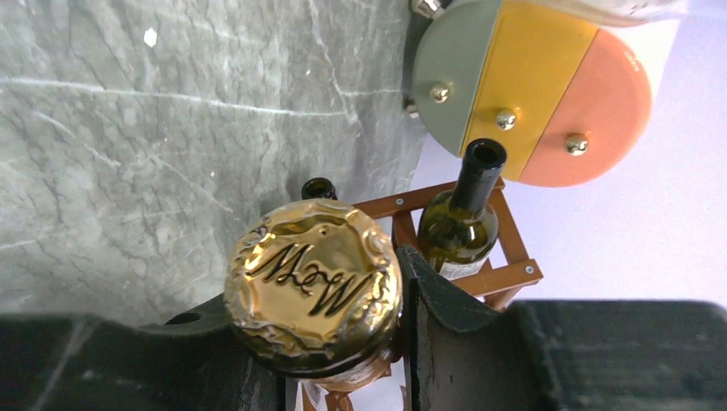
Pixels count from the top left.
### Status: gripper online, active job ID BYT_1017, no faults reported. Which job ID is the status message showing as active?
BYT_1017

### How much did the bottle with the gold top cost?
Can't tell from the photo.

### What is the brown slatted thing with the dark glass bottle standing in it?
It is a wooden bottle rack.

### Compute the norm of the vector from the point at column 113, row 35 to the rack at column 507, row 279. Tell me briefly.
Just about 13.9 in.

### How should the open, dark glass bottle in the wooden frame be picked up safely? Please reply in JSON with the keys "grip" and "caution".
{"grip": "hold it firmly around the neck or body and lift it straight up", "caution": "it is glass and has no cap, so keep it upright and avoid knocking it"}

### Does the rack at column 507, row 279 lie farther from the camera than the point at column 451, row 110?
no

